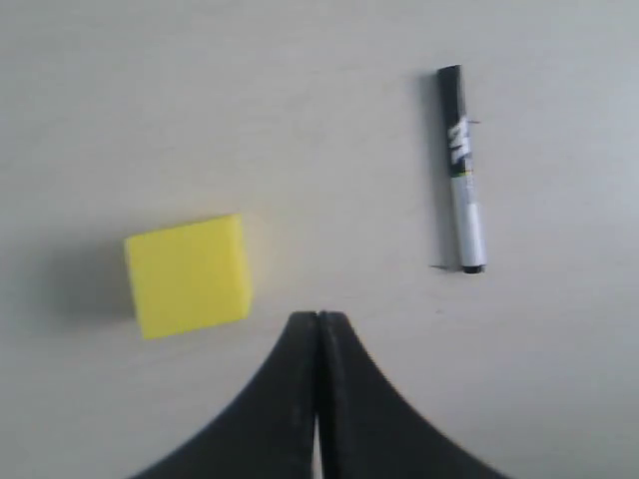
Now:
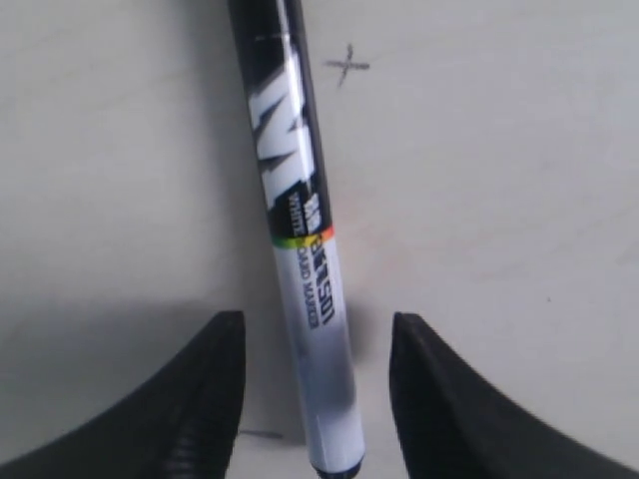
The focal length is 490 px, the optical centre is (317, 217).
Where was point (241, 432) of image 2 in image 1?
[433, 265]
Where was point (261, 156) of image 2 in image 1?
[451, 146]
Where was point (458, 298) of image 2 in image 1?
[513, 202]
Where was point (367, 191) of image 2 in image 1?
[480, 162]
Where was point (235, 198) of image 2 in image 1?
[435, 166]
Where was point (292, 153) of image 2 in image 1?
[463, 145]
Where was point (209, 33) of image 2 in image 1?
[430, 113]
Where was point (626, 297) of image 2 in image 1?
[572, 200]
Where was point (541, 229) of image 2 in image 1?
[539, 175]
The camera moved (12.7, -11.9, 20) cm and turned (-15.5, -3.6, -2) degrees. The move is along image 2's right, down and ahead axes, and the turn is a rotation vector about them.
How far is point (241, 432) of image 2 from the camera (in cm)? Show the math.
In image 1: (433, 265)
Lens distortion: small
Without the rotation = (433, 265) rotated by (15.5, 3.6, 2) degrees = (468, 136)
Parallax in y = 136 - 432 = -296 px
Pixels from centre = 136 - 217 = -81 px
Depth = (focal length * move down - pixels from centre * move ahead) / parallax = (490 * (-11.9) - (-81) * 20) / (-296) = (-5831 - (-1620)) / (-296) = -4211 / (-296) = 14.2 cm
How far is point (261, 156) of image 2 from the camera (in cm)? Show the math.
In image 1: (451, 146)
Lens distortion: small
Without the rotation = (451, 146) rotated by (15.5, 3.6, 2) degrees = (502, 4)
Parallax in x = 502 - 261 = 241 px
Pixels from centre = 502 - 317 = 185 px
Depth = (focal length * move right - pixels from centre * move ahead) / parallax = (490 * 12.7 - 185 * 20) / 241 = (6223 - 3700) / 241 = 2523 / 241 = 10.5 cm
